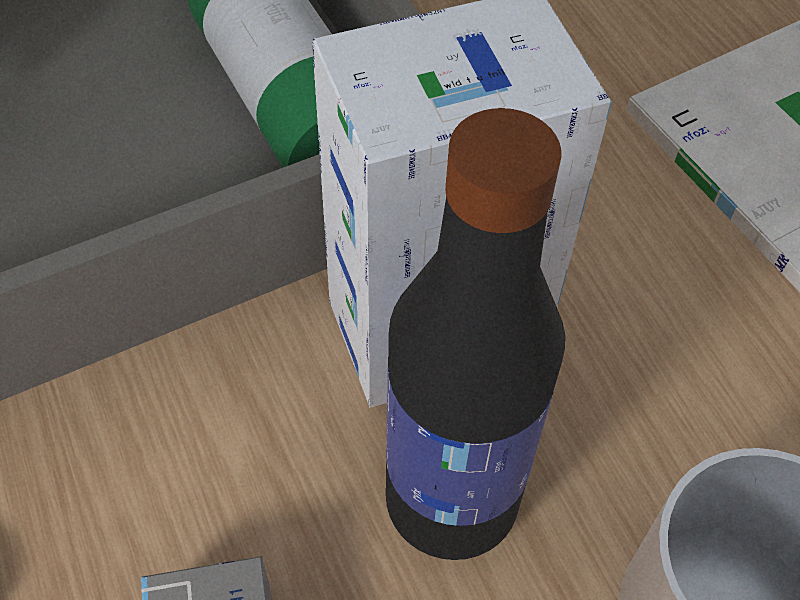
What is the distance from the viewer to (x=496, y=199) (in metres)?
0.274

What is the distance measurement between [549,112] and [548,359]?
0.087 meters

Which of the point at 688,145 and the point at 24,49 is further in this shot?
the point at 24,49

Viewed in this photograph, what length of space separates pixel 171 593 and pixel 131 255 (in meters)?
0.145

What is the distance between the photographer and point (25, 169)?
568mm

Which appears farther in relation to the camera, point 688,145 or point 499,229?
point 688,145

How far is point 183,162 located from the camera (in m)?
0.573

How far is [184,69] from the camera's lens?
0.612 m

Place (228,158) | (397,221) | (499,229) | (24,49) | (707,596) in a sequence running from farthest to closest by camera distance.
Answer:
(24,49) > (228,158) > (707,596) > (397,221) > (499,229)

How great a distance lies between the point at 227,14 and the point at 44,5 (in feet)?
0.487

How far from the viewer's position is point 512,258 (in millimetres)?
297

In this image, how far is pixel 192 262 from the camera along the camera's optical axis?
0.482 m

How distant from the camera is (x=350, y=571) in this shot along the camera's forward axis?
452 mm

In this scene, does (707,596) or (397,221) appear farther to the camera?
(707,596)

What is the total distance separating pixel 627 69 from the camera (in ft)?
2.045

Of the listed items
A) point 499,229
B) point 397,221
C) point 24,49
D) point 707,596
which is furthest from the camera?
point 24,49

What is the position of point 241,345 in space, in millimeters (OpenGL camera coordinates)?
(-77, -22, -513)

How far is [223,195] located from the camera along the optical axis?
1.538ft

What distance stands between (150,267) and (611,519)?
0.768 feet

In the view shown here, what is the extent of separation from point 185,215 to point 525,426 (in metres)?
0.188

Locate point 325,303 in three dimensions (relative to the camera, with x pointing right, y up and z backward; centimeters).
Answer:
(-3.7, -0.2, -52.8)

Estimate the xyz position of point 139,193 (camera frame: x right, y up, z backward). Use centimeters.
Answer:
(-13.9, 5.7, -56.0)

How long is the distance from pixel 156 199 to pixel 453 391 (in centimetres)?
27.8
